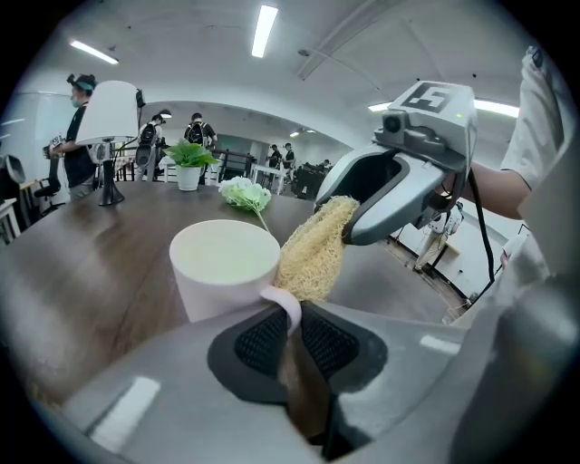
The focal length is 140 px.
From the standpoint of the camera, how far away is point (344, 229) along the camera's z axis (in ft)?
0.288

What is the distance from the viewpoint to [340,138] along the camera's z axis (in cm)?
335.2

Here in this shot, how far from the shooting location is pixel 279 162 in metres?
3.686

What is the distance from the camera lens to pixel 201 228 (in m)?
0.106

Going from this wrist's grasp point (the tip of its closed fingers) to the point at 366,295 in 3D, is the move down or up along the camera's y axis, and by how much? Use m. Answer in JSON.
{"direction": "down", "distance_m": 0.056}

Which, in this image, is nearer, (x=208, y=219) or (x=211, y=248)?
(x=211, y=248)

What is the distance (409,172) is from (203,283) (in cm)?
16.3

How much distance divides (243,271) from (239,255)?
0.049 feet

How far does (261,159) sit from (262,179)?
896mm

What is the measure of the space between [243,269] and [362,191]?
5.43 inches

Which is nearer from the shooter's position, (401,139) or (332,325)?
(332,325)

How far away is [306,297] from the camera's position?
88 mm

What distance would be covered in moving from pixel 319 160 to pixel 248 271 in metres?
4.885

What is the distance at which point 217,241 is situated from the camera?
101 mm

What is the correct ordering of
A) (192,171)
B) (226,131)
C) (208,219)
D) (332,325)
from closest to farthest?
(332,325)
(208,219)
(192,171)
(226,131)

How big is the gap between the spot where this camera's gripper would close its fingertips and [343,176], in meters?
0.113

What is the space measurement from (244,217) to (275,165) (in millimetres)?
3943

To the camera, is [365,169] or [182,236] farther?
[365,169]

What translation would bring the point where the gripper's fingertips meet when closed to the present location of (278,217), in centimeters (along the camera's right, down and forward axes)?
(-4.6, -9.9, 31.8)

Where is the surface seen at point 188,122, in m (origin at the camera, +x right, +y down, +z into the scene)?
(-2.763, -2.958, 2.566)

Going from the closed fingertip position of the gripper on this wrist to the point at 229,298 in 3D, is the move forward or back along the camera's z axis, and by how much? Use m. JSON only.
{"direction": "back", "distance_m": 0.030}

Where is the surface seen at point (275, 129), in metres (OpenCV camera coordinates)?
(-0.443, -3.078, 3.499)

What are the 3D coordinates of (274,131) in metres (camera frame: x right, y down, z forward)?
(-0.497, -3.002, 3.532)

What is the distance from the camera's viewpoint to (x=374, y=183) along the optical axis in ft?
0.430

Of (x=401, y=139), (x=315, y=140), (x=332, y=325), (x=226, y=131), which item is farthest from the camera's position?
(x=315, y=140)

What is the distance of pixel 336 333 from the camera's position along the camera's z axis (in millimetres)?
61

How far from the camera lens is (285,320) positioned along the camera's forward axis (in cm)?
9.1
